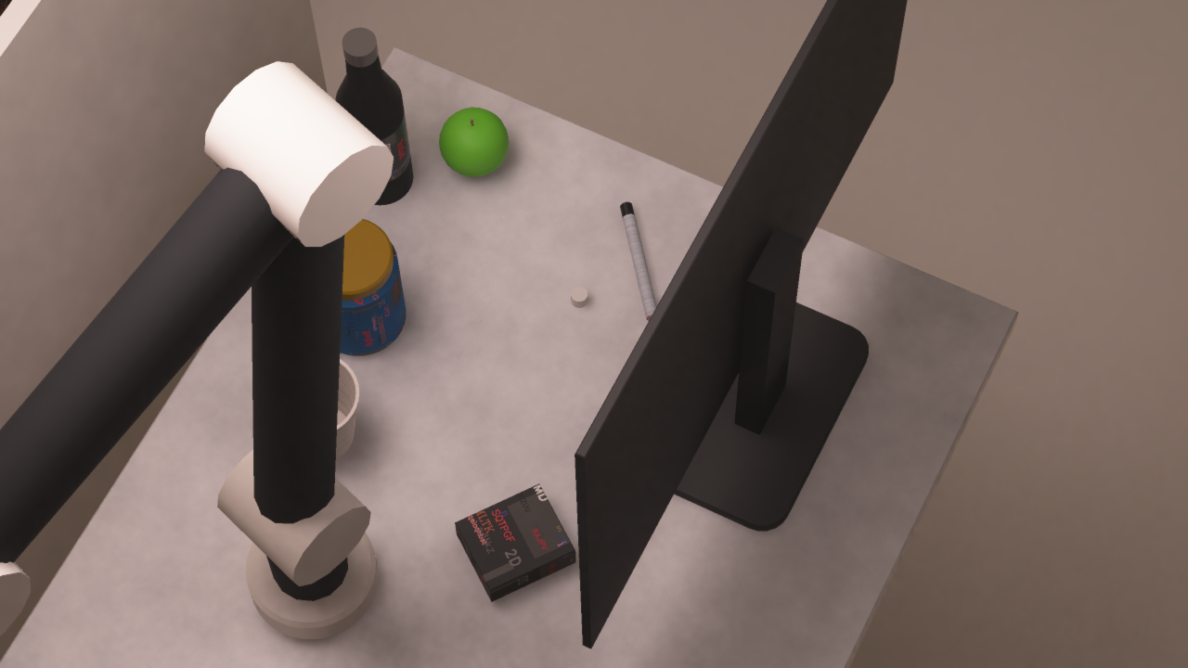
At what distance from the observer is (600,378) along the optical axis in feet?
7.686

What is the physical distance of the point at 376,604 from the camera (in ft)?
7.368

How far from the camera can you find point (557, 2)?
3417mm

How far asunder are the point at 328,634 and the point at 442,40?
4.383 feet

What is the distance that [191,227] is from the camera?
1710mm

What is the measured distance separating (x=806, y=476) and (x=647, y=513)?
0.242 metres

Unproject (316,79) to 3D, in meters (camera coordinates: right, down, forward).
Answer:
(-0.284, -0.260, 2.640)

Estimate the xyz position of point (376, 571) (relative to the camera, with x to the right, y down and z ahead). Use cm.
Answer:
(-18.8, 20.5, 223.5)

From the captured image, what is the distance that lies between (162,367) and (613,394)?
0.310 meters

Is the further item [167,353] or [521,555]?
[521,555]

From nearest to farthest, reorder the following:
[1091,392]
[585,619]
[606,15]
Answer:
[585,619] < [1091,392] < [606,15]

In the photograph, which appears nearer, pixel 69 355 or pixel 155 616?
pixel 69 355

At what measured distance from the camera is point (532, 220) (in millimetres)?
2419

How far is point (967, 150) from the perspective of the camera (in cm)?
330.6

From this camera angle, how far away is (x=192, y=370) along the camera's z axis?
2.351 m

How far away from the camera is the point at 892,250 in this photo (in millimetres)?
3242

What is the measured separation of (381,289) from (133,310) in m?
0.563
